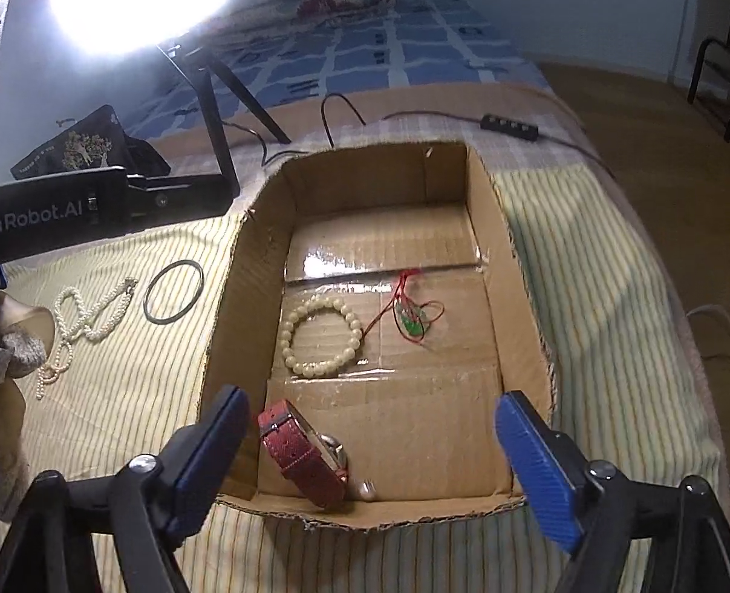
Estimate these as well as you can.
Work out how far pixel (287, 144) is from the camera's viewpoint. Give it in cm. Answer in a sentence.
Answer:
Along the camera's viewing axis, pixel (287, 144) is 44.9 cm out.
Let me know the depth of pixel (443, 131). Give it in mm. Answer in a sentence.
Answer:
Pixel (443, 131) is at a depth of 404 mm.
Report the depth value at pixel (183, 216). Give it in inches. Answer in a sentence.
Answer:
Along the camera's viewing axis, pixel (183, 216) is 5.1 in out.
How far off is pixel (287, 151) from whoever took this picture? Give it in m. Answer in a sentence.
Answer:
Relative to the camera, pixel (287, 151) sits at a depth of 0.425 m.
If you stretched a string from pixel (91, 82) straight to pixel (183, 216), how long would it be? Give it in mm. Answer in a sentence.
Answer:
The real-world distance between pixel (91, 82) and pixel (183, 216) is approximately 959 mm.
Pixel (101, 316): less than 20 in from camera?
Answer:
yes
